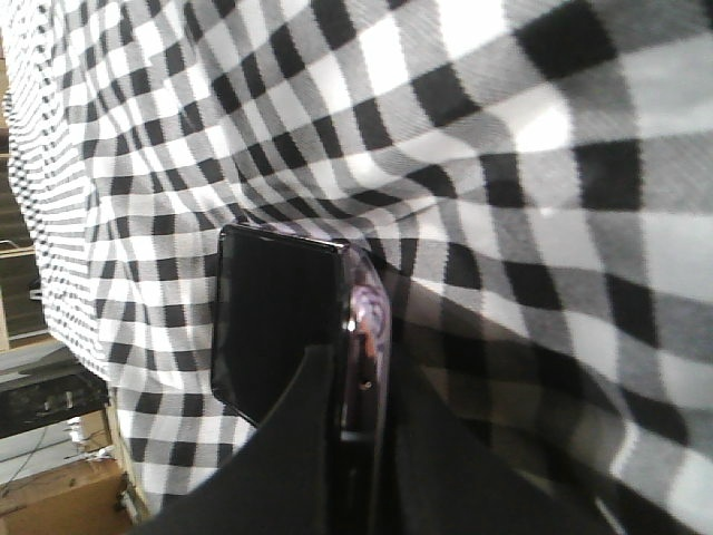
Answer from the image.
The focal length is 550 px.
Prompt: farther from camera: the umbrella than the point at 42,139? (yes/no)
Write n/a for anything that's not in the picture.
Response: n/a

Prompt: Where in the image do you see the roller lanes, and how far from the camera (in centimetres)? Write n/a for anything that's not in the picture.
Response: n/a

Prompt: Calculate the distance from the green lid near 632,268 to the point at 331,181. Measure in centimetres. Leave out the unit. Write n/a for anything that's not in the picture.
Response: n/a

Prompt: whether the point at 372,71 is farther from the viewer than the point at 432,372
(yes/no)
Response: No.

